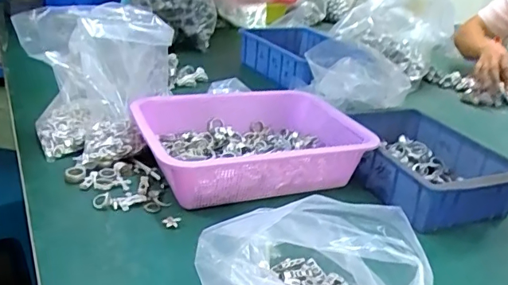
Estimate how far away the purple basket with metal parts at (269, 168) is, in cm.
69.6
